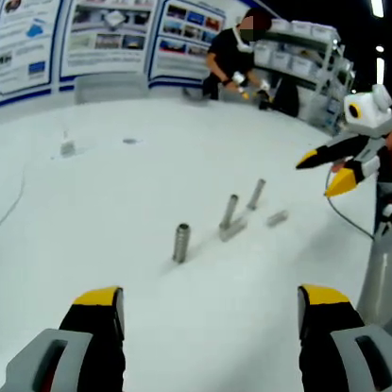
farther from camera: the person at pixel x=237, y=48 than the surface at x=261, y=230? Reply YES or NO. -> YES
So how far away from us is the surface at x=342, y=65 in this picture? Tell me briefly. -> It's roughly 207.9 centimetres from the lens.
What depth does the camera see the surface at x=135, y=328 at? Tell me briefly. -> Roughly 15.9 centimetres from the viewpoint.
